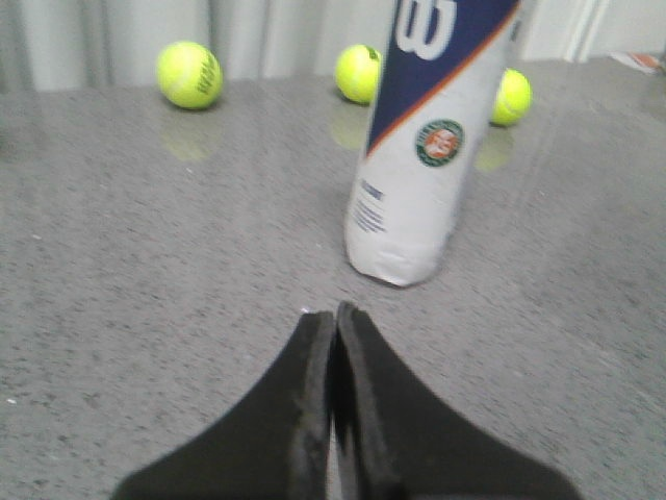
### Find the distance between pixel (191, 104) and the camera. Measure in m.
around 0.533 m

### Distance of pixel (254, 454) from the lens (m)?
around 0.064 m

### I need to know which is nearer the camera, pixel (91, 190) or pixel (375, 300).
pixel (375, 300)

